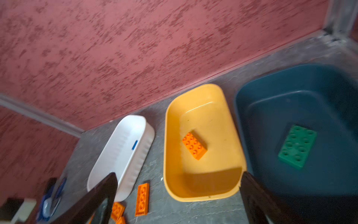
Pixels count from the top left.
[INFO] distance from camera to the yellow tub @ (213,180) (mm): 268
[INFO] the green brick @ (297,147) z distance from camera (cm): 21.0
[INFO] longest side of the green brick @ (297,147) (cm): 6.8
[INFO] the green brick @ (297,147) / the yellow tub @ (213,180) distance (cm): 16.2
